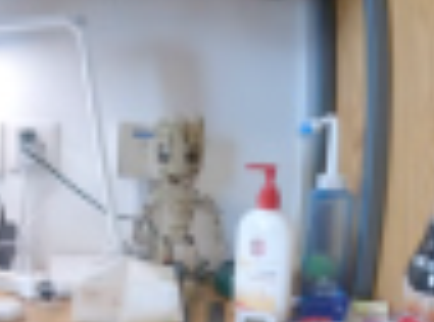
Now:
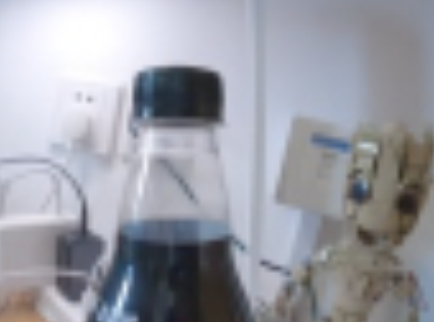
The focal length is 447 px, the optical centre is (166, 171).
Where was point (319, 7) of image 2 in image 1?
[126, 50]
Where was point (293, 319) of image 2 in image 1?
[146, 242]
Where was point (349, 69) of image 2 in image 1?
[151, 86]
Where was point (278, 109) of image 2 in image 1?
[109, 120]
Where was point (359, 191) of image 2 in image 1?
[164, 155]
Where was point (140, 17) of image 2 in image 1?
[9, 73]
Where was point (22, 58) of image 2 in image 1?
out of view
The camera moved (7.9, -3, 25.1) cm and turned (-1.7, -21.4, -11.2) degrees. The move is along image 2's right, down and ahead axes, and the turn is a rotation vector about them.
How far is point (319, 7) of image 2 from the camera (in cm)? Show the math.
Match in image 1: (126, 50)
Lens distortion: too large to triangulate
Depth by eye ≈ 43.6 cm
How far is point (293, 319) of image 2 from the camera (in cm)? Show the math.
Match in image 1: (146, 242)
Lens distortion: too large to triangulate
Depth by eye ≈ 36.7 cm
